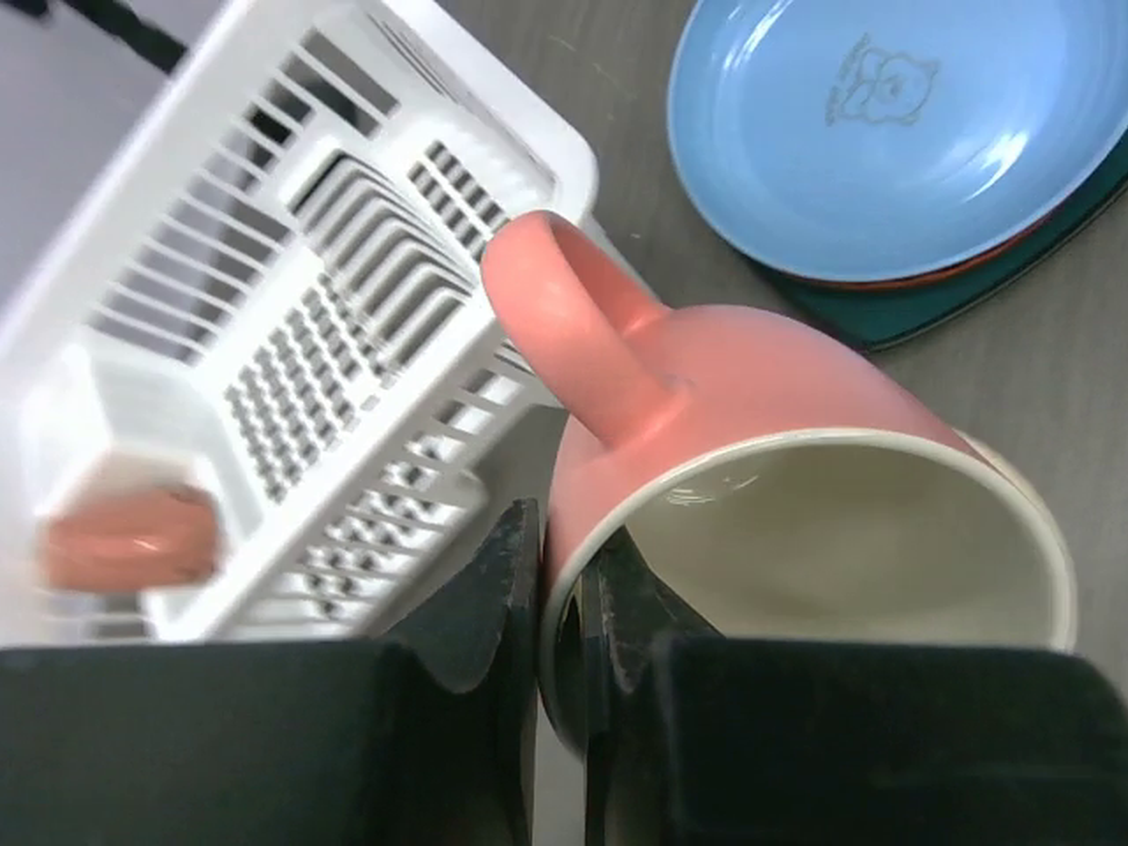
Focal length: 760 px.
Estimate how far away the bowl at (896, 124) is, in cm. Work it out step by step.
Real size ≈ 18.2 cm
Edges: (670, 141), (1116, 141)
Size in the image = 1116 − 670 = 446 px
Depth = focal length × real size ÷ size in the image = 760 × 18.2 ÷ 446 = 31.0 cm
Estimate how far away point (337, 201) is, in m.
0.50
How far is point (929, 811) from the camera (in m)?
0.03
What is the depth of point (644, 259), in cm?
42.8
